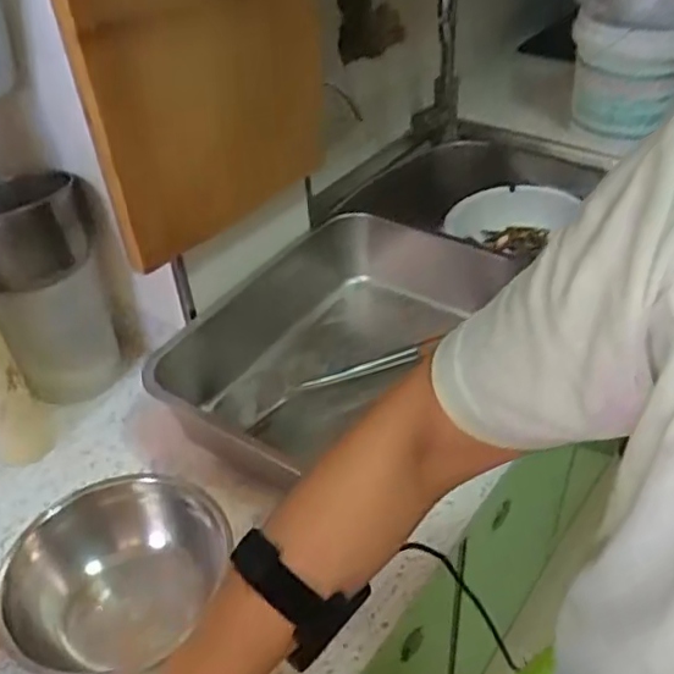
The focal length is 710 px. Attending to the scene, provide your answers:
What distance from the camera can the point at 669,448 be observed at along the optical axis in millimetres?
275

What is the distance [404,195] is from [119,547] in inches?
32.95

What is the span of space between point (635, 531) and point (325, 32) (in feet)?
2.755

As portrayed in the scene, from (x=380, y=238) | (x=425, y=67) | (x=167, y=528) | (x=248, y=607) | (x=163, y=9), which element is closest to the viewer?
(x=248, y=607)

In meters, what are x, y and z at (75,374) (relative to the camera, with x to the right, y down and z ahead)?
(-0.298, 0.043, 0.827)

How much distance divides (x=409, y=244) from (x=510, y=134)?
0.463 m

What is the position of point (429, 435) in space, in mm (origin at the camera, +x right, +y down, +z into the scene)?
(53, 56, 405)

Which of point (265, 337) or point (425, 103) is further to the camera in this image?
point (425, 103)

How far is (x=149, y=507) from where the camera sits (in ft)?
2.140

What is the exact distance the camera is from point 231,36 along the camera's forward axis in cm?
68.4

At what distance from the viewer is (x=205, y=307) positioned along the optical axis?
2.603 ft

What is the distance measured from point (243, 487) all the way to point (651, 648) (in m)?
0.479

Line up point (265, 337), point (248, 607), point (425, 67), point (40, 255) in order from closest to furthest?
point (248, 607), point (40, 255), point (265, 337), point (425, 67)

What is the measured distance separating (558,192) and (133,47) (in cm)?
87.3

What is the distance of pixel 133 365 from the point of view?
88.6cm

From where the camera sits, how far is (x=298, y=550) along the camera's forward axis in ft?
1.315

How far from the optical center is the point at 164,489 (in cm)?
64.8

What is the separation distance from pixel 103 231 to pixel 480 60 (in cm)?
75.2

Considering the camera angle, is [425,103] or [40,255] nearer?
[40,255]

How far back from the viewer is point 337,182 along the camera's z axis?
120.6 cm

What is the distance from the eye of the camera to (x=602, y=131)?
1.169m

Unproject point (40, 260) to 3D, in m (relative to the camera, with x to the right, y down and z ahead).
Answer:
(-0.290, -0.074, 0.719)
